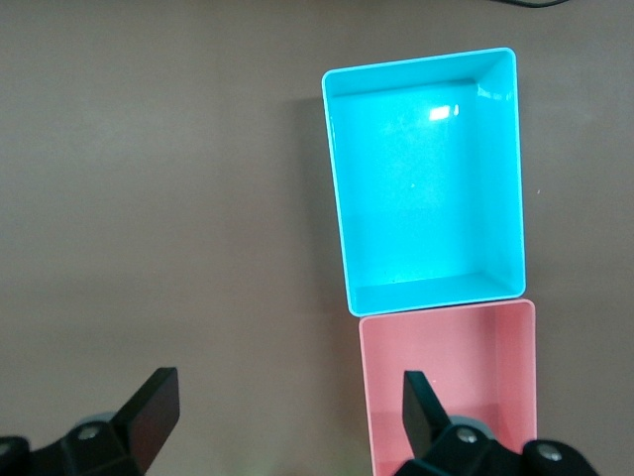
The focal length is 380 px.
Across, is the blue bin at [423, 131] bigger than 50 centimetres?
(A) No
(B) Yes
A
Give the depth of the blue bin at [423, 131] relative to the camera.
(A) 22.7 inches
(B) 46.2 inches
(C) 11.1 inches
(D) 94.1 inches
A
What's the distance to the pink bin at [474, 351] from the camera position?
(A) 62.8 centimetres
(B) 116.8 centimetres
A
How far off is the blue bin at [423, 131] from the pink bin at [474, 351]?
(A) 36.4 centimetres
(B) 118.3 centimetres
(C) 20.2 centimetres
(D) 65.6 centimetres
A
